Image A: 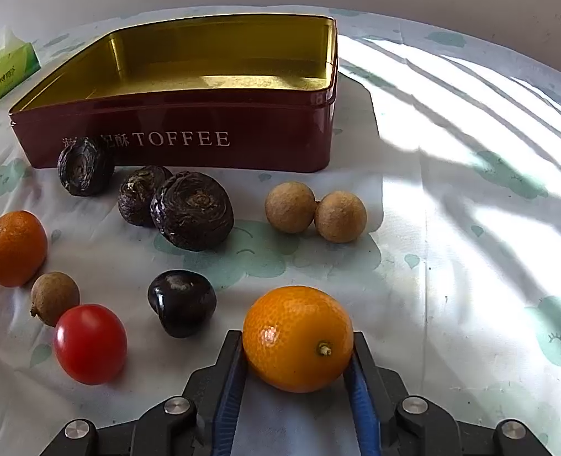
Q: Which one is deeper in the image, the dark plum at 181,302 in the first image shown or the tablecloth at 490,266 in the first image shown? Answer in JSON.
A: {"answer": "tablecloth"}
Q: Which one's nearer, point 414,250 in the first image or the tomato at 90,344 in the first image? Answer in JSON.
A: {"answer": "tomato at 90,344 in the first image"}
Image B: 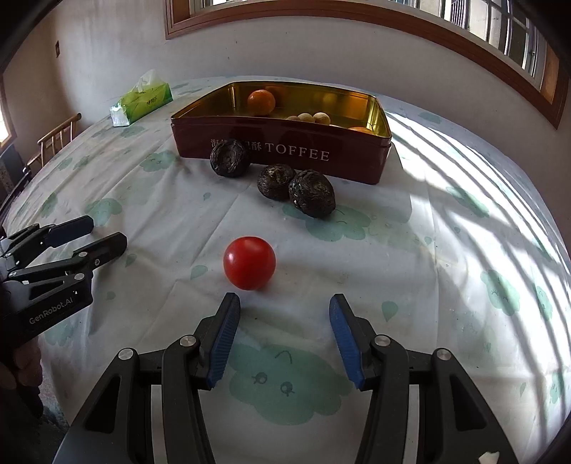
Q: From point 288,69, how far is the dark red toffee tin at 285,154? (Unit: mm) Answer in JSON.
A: {"answer_mm": 601}
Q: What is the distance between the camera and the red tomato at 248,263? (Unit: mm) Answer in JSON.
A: {"answer_mm": 115}
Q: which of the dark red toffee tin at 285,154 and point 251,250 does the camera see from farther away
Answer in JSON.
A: {"answer": "dark red toffee tin at 285,154"}
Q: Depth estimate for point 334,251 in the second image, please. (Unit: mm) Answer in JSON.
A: {"answer_mm": 150}
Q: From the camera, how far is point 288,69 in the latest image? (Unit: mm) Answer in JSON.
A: {"answer_mm": 555}
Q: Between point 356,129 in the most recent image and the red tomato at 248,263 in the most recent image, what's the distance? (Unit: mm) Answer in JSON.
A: {"answer_mm": 189}
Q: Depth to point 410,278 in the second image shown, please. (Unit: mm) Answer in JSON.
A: {"answer_mm": 136}
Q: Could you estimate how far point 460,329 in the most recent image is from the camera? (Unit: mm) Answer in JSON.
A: {"answer_mm": 109}
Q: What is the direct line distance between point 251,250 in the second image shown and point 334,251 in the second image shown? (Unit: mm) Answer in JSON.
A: {"answer_mm": 61}
